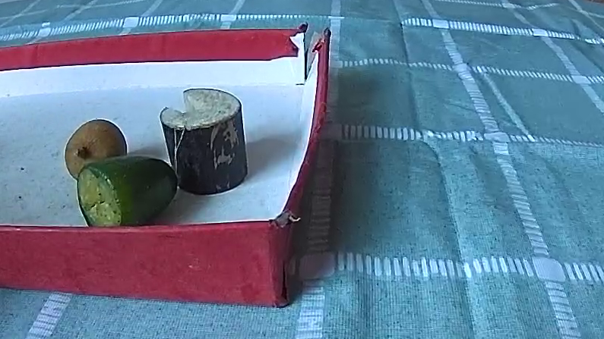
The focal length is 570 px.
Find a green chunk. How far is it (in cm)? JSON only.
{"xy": [133, 189], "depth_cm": 21.1}
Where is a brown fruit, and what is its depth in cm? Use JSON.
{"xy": [99, 141], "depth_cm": 24.4}
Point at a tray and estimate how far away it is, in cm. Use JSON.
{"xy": [234, 236], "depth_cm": 17.0}
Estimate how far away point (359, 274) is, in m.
0.198
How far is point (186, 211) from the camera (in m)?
0.235
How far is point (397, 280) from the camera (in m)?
0.194
